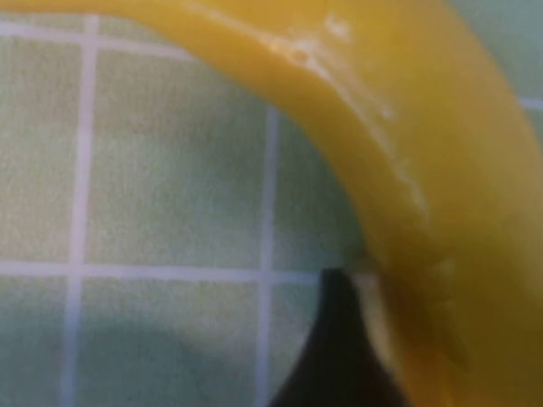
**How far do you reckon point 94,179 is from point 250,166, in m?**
0.035

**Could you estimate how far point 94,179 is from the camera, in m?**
0.119

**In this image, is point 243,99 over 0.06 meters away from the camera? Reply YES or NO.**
YES

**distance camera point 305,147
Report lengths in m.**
0.131

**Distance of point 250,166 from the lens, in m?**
0.128

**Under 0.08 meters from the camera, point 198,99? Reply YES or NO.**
NO

